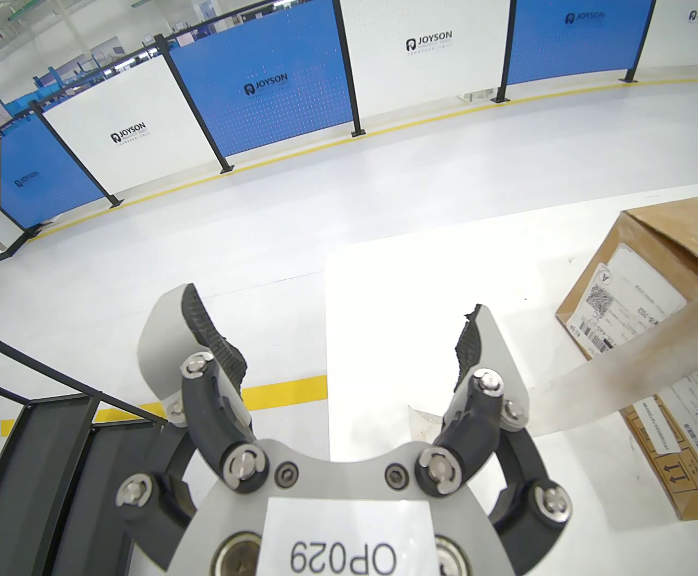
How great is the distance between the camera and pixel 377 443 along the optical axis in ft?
0.924

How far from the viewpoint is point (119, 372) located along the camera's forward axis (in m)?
1.251

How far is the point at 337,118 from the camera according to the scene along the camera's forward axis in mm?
2464

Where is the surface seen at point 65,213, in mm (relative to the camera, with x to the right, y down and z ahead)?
(-3255, -961, 2881)

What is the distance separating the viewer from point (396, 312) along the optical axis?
38.8 centimetres

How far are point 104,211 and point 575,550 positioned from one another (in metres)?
3.868

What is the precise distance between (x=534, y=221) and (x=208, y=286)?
1.542m

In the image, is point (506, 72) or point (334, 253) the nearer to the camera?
point (334, 253)

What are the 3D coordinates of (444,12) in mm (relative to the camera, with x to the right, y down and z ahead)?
(857, -2280, 1931)

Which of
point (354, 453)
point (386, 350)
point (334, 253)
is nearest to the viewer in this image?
point (354, 453)

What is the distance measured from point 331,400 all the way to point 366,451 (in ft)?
0.237

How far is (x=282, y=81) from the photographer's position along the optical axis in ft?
7.242

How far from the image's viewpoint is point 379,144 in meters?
2.309

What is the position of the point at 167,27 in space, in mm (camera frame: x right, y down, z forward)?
(-1831, -2858, 2517)

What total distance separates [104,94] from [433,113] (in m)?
3.053

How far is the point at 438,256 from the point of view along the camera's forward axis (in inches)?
17.37

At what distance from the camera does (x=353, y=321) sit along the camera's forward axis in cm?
39.4

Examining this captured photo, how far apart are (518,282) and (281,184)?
2158 millimetres

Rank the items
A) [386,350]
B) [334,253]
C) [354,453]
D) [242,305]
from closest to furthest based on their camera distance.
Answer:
[354,453] < [386,350] < [334,253] < [242,305]

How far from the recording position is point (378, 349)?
0.356 metres

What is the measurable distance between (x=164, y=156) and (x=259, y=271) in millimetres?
2073

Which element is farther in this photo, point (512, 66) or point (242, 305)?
point (512, 66)

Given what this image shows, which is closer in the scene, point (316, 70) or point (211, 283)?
point (211, 283)
